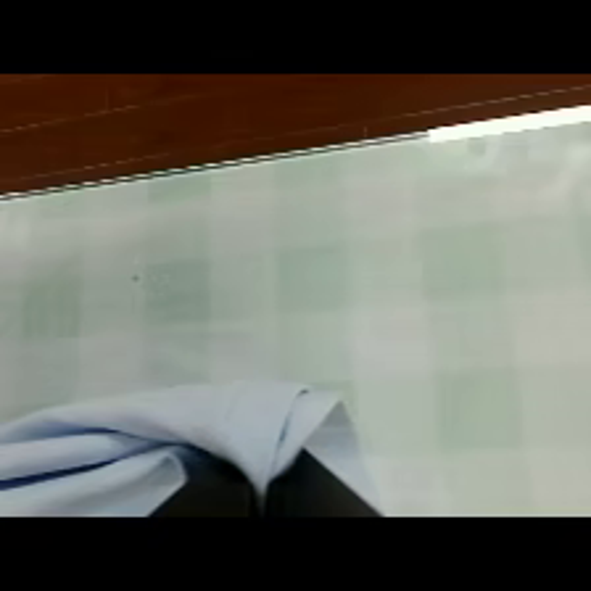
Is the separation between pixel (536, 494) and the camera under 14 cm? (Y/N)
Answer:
N.
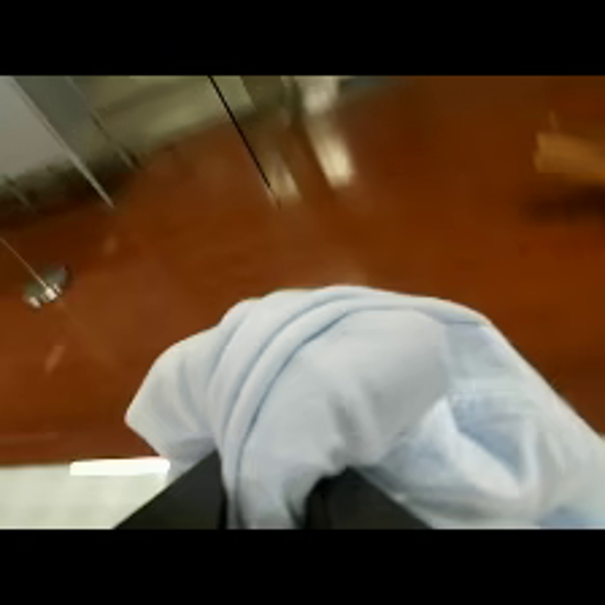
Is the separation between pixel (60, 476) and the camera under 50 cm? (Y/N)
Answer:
N.
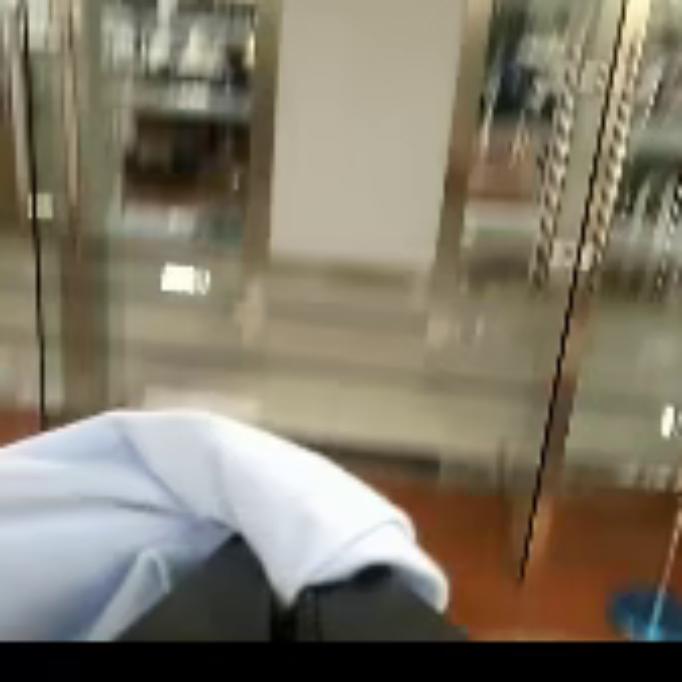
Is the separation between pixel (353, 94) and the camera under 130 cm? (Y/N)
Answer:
N.
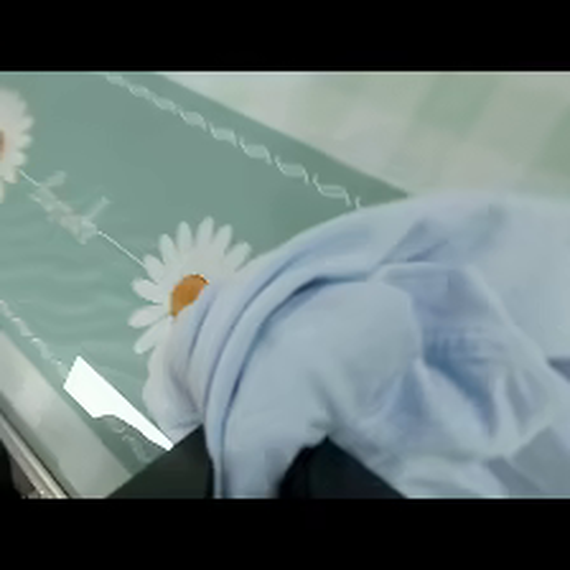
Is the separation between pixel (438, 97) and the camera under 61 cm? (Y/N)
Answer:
Y.
